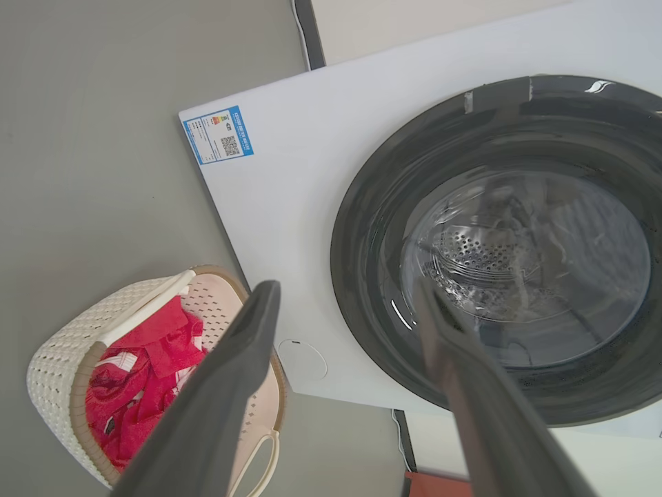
Tell me the distance from the viewpoint to point <489, 130>. (Unit: millimeters)
276 mm.
Work out how far point <500, 174> is from the camera's viewpoint. (Unit: millimeters)
310 mm.
Range to point <476, 173> (millimeters)?
311 mm.
